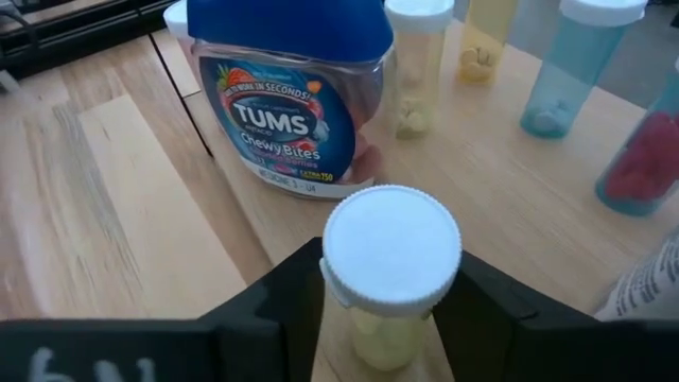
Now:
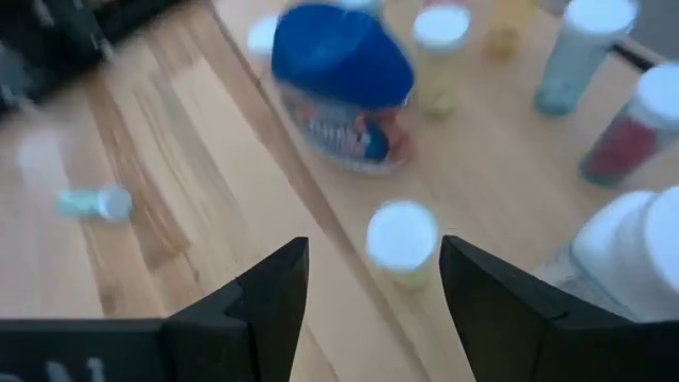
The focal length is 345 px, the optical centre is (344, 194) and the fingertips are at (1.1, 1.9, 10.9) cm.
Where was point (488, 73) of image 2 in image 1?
[464, 98]
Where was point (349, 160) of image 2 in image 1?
[295, 179]
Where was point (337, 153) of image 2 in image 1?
[279, 168]
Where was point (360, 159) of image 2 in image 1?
[310, 177]
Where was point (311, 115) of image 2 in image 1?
[240, 87]
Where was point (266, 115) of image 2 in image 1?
[196, 152]
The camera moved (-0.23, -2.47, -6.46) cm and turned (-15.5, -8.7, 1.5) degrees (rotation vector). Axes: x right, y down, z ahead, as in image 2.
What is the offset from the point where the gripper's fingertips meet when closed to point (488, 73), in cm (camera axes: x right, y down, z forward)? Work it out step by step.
Match in image 1: (464, 98)
Lens distortion: small
Corrected for the turn = (464, 98) rotated by (15.5, 8.7, -1.5) degrees = (543, -31)
Shift in y = -31 − 73 = -104 px
Pixels from centre = -31 − 194 = -225 px
Depth = (focal length × move down − pixels from centre × move ahead) / shift = (345 × (-2.47) − (-225) × (-6.46)) / (-104) = (-852.15 − 1453.5) / (-104) = -2305.65 / (-104) = 22.2 cm
Right of the camera = (x − centre x) × depth / focal length = (488 − 344) × 22.2 / 345 = 9.3 cm
Down from the camera = (y − centre y) × depth / focal length = (73 − 194) × 22.2 / 345 = -7.8 cm
From the fingertips = (right, down, depth) − fingertips = (9.3, -7.8, 22.2) − (1.1, 1.9, 10.9) = (8.2, -9.7, 11.3) cm
Between the fingers? no
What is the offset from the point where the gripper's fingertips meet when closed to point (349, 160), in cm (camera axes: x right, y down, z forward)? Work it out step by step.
Match in image 1: (295, 179)
Lens distortion: small
Corrected for the turn = (295, 179) rotated by (15.5, 8.7, -1.5) degrees = (345, 83)
Shift in y = 83 − 160 = -77 px
Pixels from centre = 83 − 194 = -111 px
Depth = (focal length × move down − pixels from centre × move ahead) / shift = (345 × (-2.47) − (-111) × (-6.46)) / (-77) = (-852.15 − 717.06) / (-77) = -1569.21 / (-77) = 20.4 cm
Right of the camera = (x − centre x) × depth / focal length = (349 − 344) × 20.4 / 345 = 0.3 cm
Down from the camera = (y − centre y) × depth / focal length = (160 − 194) × 20.4 / 345 = -2.0 cm
From the fingertips = (right, down, depth) − fingertips = (0.3, -2.0, 20.4) − (1.1, 1.9, 10.9) = (-0.8, -3.9, 9.5) cm
Between the fingers? no
